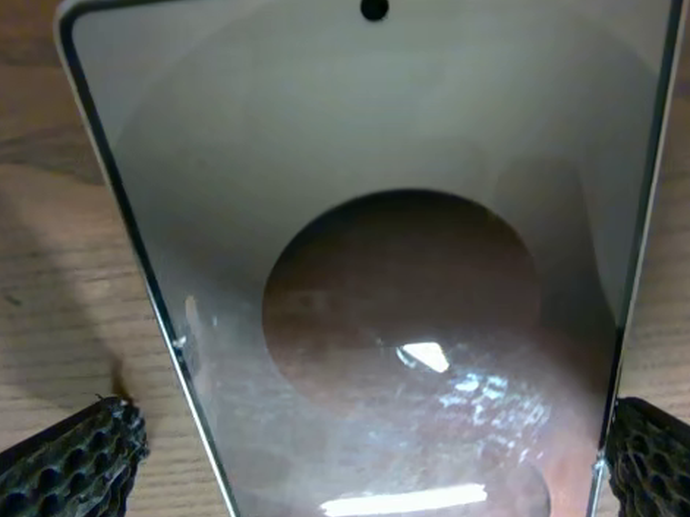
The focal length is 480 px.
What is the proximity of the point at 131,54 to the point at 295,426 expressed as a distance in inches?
2.86

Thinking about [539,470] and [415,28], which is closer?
[415,28]

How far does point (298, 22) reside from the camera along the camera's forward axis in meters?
0.066

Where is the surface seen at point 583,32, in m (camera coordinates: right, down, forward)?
(0.035, -0.033, 0.067)

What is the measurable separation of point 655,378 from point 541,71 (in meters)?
0.070

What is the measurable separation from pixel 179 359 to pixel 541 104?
7.7 cm

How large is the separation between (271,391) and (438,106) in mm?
61

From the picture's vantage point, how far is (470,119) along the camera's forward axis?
0.072 metres

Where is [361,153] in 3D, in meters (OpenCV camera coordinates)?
(0.003, -0.016, 0.074)

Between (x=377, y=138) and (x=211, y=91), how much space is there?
0.083 ft

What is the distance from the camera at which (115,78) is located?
0.069 m

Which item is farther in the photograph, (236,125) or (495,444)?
(495,444)

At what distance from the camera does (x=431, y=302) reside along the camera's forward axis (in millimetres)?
85

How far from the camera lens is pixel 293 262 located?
0.269 feet

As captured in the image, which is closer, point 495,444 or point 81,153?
point 81,153

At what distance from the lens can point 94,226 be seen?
7.9 centimetres

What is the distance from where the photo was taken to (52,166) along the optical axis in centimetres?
7.5

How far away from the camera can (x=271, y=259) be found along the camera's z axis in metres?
0.082

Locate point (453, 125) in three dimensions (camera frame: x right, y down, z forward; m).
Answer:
(0.017, -0.020, 0.073)

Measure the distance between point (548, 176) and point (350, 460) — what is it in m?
0.070

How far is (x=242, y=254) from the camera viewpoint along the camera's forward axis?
0.267 ft
